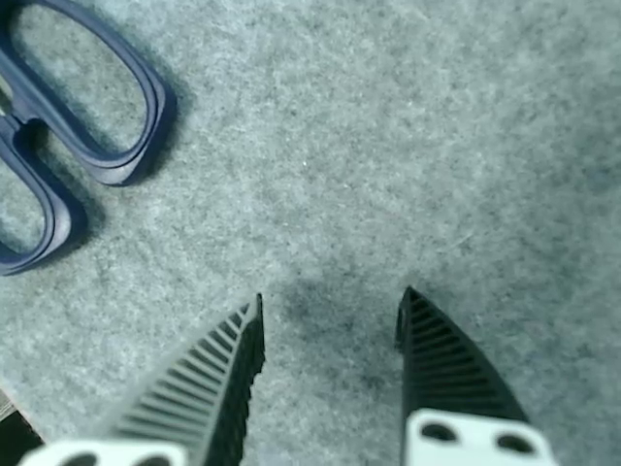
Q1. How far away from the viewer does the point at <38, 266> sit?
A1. 12.5cm

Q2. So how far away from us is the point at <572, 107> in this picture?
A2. 11.1cm

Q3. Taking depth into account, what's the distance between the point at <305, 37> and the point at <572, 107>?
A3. 7.1cm

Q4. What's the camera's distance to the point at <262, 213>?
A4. 12.3cm

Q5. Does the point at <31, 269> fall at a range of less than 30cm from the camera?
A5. Yep

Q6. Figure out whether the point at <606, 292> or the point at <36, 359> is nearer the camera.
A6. The point at <606, 292>

